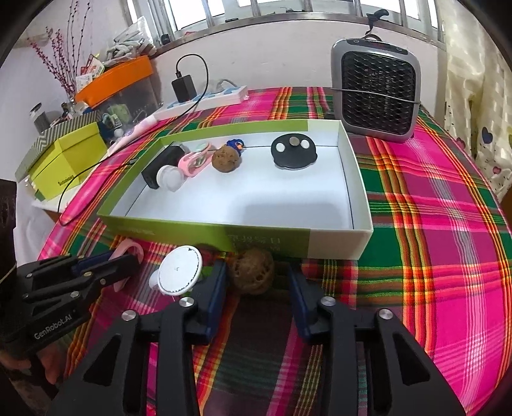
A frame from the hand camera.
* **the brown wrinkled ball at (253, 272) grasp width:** 3 cm.
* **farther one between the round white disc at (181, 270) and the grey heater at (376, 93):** The grey heater.
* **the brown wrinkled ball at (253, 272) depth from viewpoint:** 10 cm.
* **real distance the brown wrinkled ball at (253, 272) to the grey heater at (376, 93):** 23 cm.
